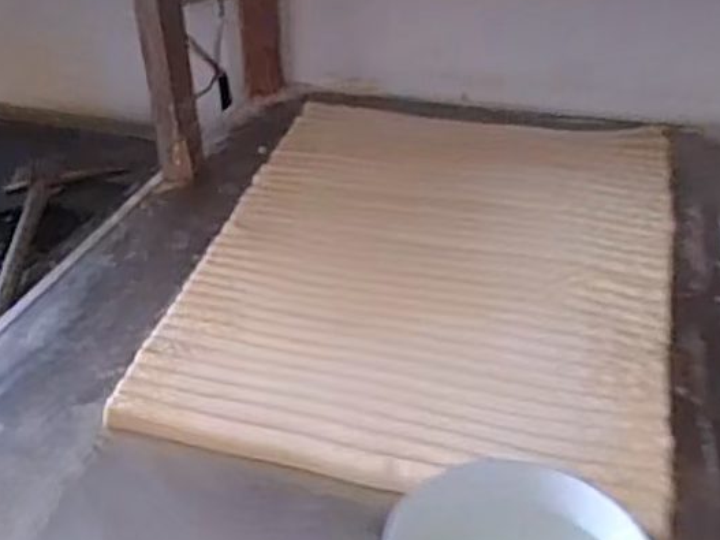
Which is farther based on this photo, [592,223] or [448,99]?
[448,99]

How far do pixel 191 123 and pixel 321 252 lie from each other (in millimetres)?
275

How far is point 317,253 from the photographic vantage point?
2.824 ft

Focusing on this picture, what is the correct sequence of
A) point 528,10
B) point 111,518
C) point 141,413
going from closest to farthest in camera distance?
point 111,518
point 141,413
point 528,10

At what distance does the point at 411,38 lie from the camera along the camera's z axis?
119.7 cm

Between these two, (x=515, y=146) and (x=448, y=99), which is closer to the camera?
(x=515, y=146)

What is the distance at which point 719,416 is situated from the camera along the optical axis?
0.674 meters

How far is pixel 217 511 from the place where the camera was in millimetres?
602

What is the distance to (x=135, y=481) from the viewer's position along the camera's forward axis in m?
0.632

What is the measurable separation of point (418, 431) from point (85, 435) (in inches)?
10.38

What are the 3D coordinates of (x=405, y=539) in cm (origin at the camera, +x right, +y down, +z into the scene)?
(2.5, 15.2, 49.1)

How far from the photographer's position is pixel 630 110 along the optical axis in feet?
3.613

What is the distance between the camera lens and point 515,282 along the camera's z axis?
0.815m

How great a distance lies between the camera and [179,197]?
3.313 ft

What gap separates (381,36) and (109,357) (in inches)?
25.79

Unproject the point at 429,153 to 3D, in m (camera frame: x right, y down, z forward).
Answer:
(0.081, -0.135, 1.013)

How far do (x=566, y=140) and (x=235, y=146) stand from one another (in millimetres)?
414

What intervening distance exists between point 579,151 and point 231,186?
1.340ft

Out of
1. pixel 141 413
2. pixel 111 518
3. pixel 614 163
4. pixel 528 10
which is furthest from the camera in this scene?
pixel 528 10

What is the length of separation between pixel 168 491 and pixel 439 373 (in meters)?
0.234

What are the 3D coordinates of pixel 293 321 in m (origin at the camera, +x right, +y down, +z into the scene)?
(-0.059, 0.046, 0.761)

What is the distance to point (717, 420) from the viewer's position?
66.9cm

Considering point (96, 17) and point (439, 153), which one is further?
point (96, 17)
